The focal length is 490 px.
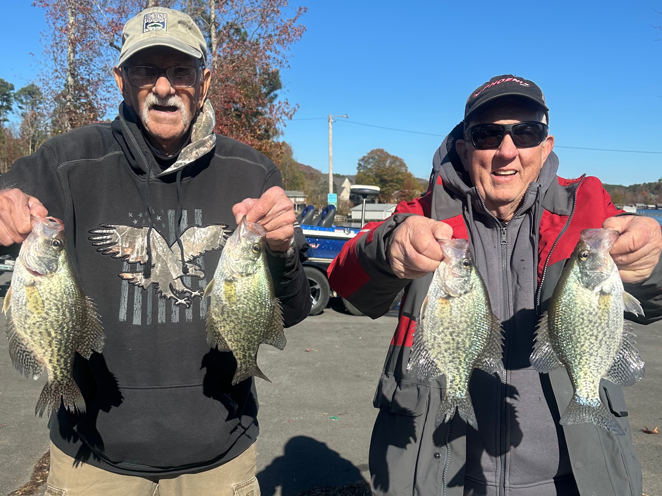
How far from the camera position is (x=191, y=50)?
2.56 m

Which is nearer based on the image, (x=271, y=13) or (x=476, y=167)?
(x=476, y=167)

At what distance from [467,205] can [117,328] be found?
1.87 meters

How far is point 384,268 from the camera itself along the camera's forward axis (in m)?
2.30

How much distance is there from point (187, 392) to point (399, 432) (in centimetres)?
106

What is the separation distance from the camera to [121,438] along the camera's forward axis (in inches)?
93.4

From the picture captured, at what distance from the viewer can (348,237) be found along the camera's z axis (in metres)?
10.7

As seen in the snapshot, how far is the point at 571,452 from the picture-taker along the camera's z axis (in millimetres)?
2168

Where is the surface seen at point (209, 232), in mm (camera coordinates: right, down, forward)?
(-640, -82, 2592)

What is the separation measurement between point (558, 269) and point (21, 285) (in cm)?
244

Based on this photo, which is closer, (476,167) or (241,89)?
(476,167)

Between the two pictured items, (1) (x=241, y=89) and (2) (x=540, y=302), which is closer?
(2) (x=540, y=302)

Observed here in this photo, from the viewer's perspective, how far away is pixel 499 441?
7.63 ft

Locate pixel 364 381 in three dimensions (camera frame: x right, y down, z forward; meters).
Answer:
(0.48, 1.91, 7.03)

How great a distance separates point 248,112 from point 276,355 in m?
10.8

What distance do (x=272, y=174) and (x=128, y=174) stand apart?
0.77 meters

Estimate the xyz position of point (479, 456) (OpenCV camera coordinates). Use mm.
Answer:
(712, 1006, 2357)

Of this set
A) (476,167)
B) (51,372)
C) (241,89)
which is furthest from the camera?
(241,89)

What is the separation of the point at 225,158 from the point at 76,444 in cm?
165

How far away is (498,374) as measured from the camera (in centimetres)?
238

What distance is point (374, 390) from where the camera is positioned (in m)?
6.59

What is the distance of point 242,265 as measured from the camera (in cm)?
225

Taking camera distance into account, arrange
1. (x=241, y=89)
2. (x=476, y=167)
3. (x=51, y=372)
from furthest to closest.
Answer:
(x=241, y=89), (x=476, y=167), (x=51, y=372)
